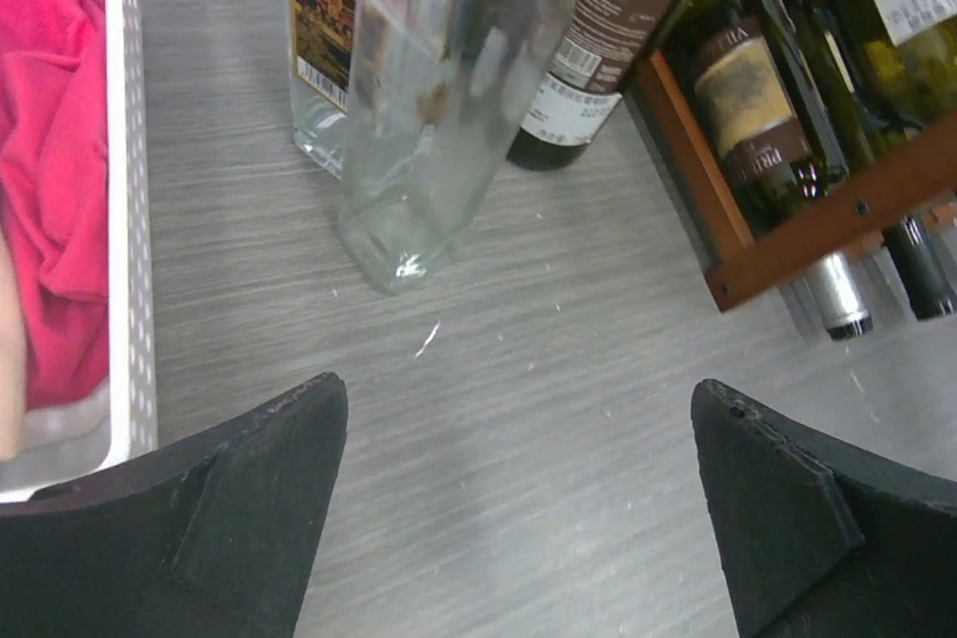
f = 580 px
**When adding a border on one side to centre the black cap @ [850, 331], which side gets the border, right or left?**
Right.

**Is the white basket @ [56, 461] most distant from the right or left edge of the photo?**
Right.

**If a gradient fades the image to black at its bottom edge, which of the black cap @ [850, 331] or the wine bottle @ [928, 49] would be dimmed more?**
The black cap.

